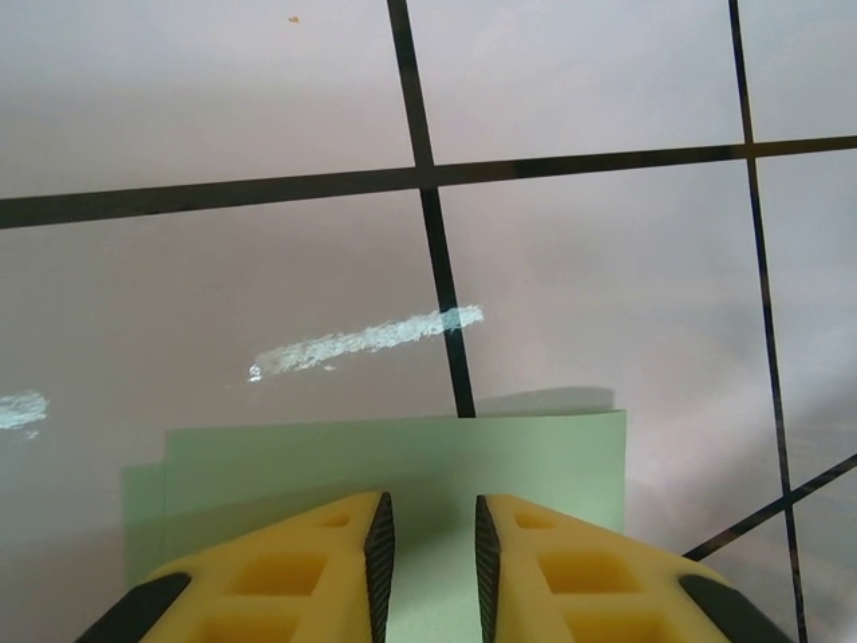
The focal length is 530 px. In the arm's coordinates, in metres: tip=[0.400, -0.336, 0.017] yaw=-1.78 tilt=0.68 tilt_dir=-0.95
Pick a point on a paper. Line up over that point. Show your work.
Paper: pixel (536, 462)
Going straight down, the gripper lands at: (420, 509)
Gap right in the picture: about 0.026 m
Gap up in the picture: about 0.006 m
Picture right, in the arm's axes = (cos(yaw), sin(yaw)) = (cos(-1.78), sin(-1.78)) = (-0.208, -0.978)
Picture up, in the arm's axes = (-sin(yaw), cos(yaw)) = (0.978, -0.208)
Move = gap right * picture right + gap up * picture up = 0.026 * (-0.208, -0.978) + 0.006 * (0.978, -0.208) = (0.000, -0.027) m
New position = tip + move = (0.400, -0.336) + (0.000, -0.027) = (0.400, -0.363) m
Length of the move = sqrt(0.000^2 + (-0.027)^2) = 0.027 m
Lined up before the move (within 0.02 m)? 0.027 >= 0.02, so no
